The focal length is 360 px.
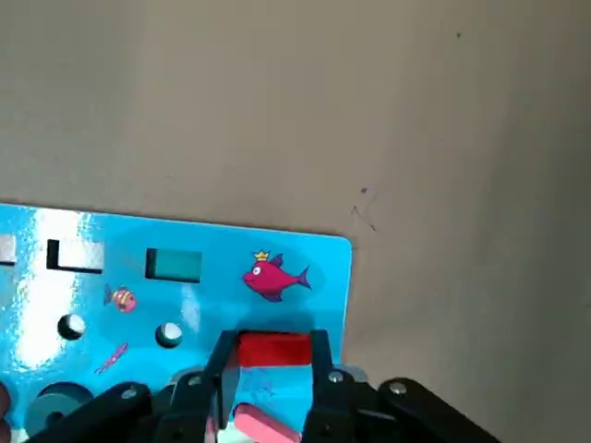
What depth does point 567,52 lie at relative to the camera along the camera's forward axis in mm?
174

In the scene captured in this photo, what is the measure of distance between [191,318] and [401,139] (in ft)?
0.447

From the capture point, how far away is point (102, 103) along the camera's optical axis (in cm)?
17.2

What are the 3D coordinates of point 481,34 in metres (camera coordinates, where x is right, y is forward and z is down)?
(0.090, 0.173, -0.092)

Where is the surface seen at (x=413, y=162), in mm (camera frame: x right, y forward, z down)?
(57, 176, -30)

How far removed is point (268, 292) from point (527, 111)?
0.514 feet

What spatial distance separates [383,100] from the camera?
17.4 cm

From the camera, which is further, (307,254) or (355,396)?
(307,254)

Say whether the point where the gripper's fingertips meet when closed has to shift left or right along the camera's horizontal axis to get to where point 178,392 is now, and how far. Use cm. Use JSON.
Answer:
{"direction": "left", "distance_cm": 2.6}

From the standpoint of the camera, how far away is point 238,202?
0.578 ft

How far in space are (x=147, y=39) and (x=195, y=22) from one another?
0.080 feet

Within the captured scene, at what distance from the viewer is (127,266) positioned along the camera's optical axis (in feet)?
0.575

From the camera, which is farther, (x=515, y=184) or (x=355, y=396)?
(x=515, y=184)

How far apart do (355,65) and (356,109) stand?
2.1 cm

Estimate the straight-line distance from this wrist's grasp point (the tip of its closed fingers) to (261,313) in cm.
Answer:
2.5

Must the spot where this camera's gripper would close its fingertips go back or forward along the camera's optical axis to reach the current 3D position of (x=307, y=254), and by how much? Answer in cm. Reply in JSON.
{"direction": "forward", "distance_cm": 2.0}

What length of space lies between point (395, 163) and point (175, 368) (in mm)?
150

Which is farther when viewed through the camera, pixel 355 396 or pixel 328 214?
pixel 328 214

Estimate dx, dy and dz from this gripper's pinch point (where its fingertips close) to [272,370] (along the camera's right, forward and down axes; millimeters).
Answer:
(-3, 23, 19)

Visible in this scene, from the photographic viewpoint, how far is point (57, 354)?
177 millimetres

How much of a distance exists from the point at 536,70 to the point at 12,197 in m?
0.265

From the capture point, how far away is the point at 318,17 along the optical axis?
0.171 meters

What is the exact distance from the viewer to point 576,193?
178 millimetres

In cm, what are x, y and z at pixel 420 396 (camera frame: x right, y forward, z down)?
(3.4, 9.8, 4.8)

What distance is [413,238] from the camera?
178mm
